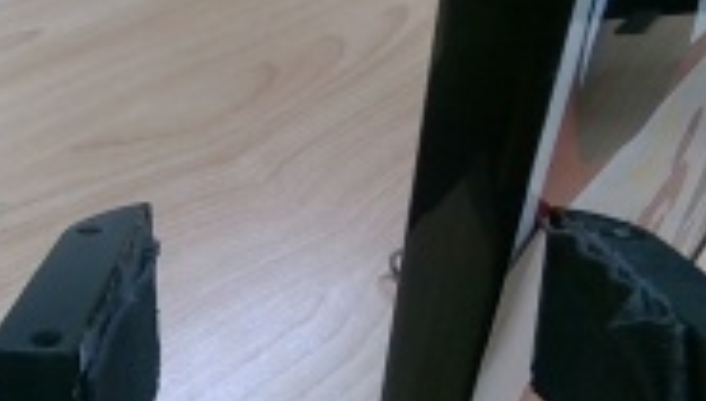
**Question:** At what distance from the camera does the point at (185, 211) appear, in inches? Roughly is fine.
**Answer:** 11

**Question:** Checking: how far is the point at (234, 147) from my camera right now, in inches? Roughly is fine.
**Answer:** 12

**Question:** Say the depth of the point at (379, 265). (in inches) Roughly is fine.
**Answer:** 12

**Question:** If you measured from the camera, would the point at (17, 9) or the point at (20, 192) be closer?
**Answer:** point at (20, 192)

**Question:** Camera-to-point at (120, 74) range, in inches? Roughly is fine.
**Answer:** 12

**Question:** So how far away from us is the point at (32, 139) in this picture, in inches? Roughly is fine.
**Answer:** 11

**Question:** How long would a straight line from the point at (185, 211) to the point at (32, 139) be, in inches? Roughly is fine.
**Answer:** 2

**Question:** how far between the point at (17, 9) and the point at (120, 74)
(in inches) Roughly is fine.
**Answer:** 2

